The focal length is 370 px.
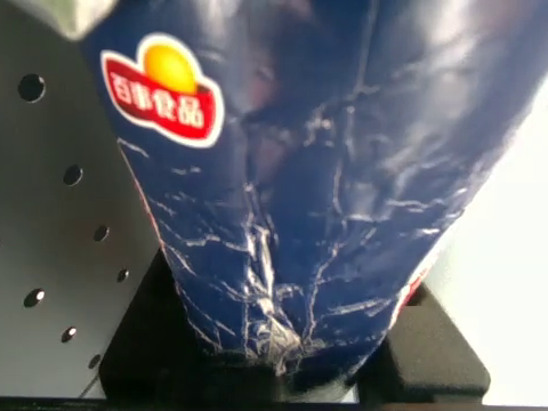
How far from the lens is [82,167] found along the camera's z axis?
86mm

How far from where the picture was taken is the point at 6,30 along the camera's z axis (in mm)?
59

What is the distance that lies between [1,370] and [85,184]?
53 mm

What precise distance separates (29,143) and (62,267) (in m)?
0.038

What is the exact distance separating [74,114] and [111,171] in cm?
2.1

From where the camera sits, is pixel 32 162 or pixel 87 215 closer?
pixel 32 162

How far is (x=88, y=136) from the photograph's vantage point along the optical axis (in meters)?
0.084

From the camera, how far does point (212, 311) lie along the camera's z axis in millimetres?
60

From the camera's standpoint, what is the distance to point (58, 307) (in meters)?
0.099

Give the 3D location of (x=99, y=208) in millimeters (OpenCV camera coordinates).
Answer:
(-48, 1, 98)

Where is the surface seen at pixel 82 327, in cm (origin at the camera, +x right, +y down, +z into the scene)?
(-6.1, 3.9, 11.2)

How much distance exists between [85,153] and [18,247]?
0.026m

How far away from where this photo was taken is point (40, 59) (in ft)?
0.218

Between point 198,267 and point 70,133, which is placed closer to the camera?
point 198,267

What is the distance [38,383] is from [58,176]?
0.067m

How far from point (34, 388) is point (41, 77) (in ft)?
0.298

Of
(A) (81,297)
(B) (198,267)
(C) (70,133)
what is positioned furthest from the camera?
(A) (81,297)

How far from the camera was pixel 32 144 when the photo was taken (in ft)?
0.235

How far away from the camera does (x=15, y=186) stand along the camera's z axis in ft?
0.236

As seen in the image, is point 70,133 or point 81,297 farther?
point 81,297

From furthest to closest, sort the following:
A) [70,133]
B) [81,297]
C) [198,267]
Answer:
[81,297]
[70,133]
[198,267]

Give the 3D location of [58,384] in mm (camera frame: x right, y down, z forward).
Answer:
(-70, 58, 113)

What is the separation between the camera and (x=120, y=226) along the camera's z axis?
0.358ft
